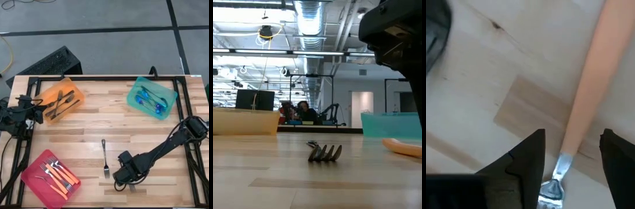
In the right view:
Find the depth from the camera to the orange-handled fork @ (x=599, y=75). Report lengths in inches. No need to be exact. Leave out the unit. 4
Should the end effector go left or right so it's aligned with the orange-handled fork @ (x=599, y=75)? right
